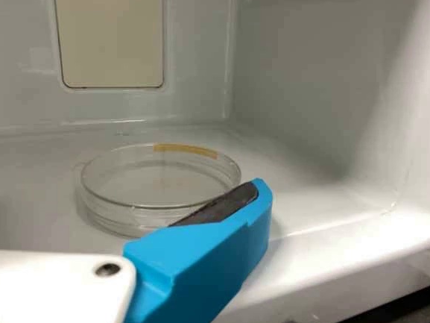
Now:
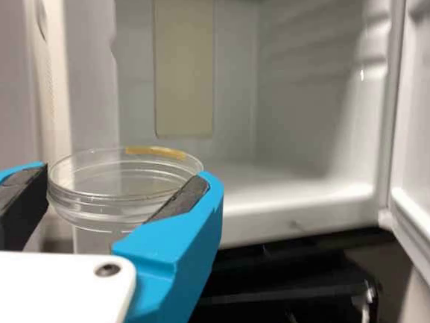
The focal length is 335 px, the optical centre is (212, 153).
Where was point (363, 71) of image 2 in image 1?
out of view
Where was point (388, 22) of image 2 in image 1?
out of view
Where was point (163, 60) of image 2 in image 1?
out of view
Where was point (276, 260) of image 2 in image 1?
out of view
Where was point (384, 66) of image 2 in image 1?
out of view
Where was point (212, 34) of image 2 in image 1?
out of view
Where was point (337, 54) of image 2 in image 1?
out of view
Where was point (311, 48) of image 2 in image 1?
out of view
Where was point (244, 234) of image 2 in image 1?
out of view
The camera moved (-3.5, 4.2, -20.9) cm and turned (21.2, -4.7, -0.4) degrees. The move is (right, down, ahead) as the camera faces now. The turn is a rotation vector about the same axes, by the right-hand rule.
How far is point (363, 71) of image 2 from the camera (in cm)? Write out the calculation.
Same point in image 1: out of view, so can't triangulate
Depth by eye: about 35.9 cm
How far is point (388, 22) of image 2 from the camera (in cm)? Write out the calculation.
Same point in image 1: out of view, so can't triangulate
Depth by eye: about 32.5 cm
